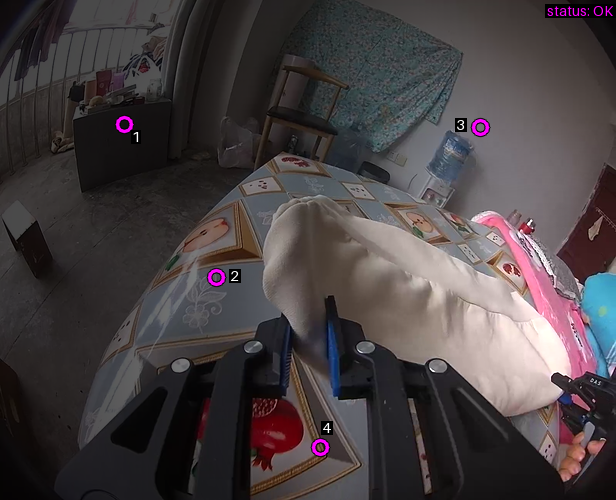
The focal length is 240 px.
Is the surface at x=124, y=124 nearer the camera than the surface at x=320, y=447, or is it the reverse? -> In this photo, of the surface at x=124, y=124 and the surface at x=320, y=447, the one closer to the camera is the surface at x=320, y=447.
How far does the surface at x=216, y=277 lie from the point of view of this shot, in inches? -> The camera sees the surface at x=216, y=277 at a depth of 8.1 inches.
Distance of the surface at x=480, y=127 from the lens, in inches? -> The z-distance from the camera to the surface at x=480, y=127 is 55.9 inches.
